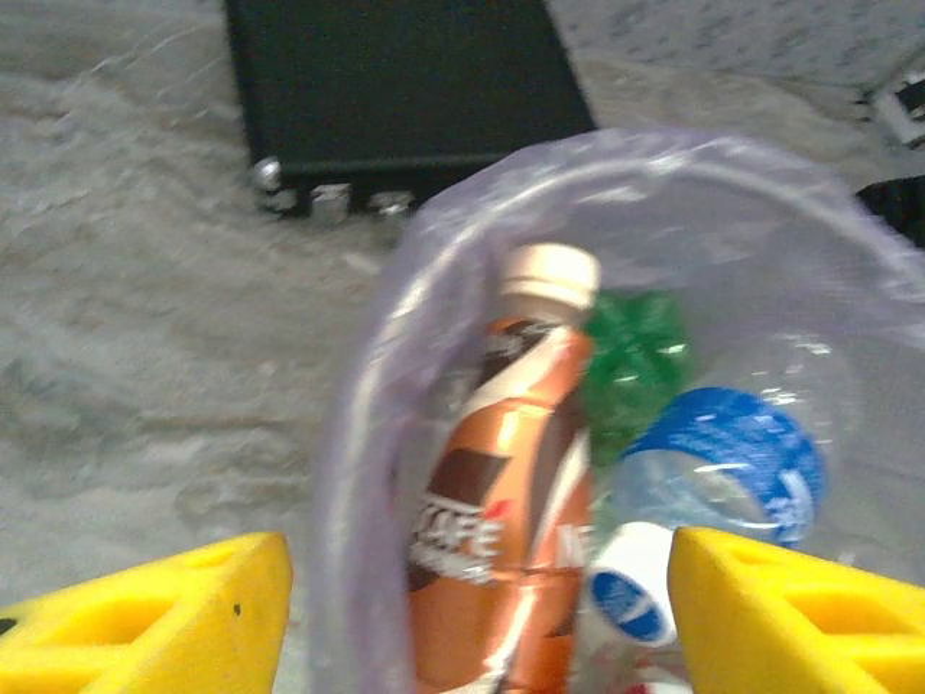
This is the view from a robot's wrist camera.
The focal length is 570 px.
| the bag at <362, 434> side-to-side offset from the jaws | 2.7 centimetres left |
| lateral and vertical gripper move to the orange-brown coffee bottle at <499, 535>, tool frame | 0.7 centimetres right, 4.7 centimetres down |
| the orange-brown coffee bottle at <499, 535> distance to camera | 16.2 centimetres |
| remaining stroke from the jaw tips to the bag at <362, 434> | 4.2 centimetres |
